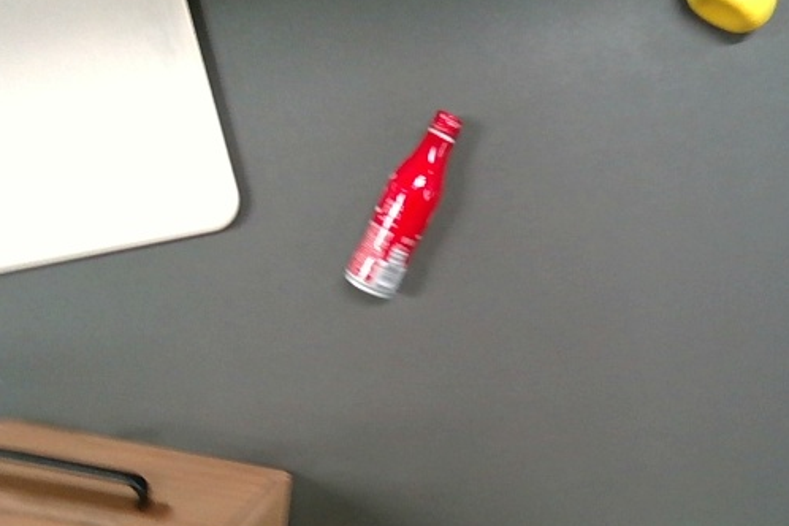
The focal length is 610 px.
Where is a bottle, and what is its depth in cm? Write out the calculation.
Location: (377, 265)
Edges: (366, 290), (451, 115)
Size in pixels = √((451 − 366)² + (290 − 115)²) = 195 px
True size ≈ 18.4 cm
Distance from the camera = focal length × true size ÷ size in pixels = 610 × 18.4 ÷ 195 = 57.6 cm
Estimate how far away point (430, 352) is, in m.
0.659
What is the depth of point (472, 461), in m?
0.688
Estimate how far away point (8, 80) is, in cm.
59.3
